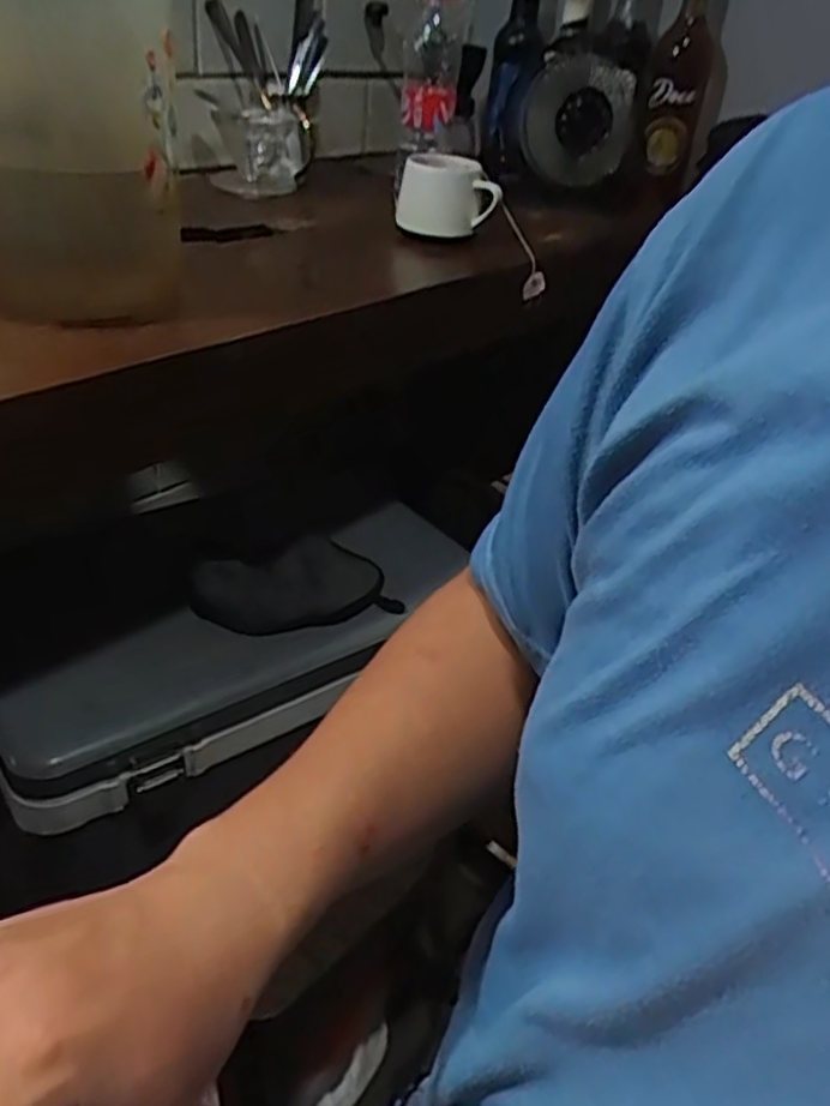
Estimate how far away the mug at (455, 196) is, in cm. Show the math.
Edge pixels: (396, 197), (502, 197)
Actual size ≈ 11.1 cm
Apparent size = 502 − 396 = 106 px
Focal length ≈ 840 px
Depth = focal length × actual size ÷ apparent size = 840 × 11.1 ÷ 106 = 88.0 cm
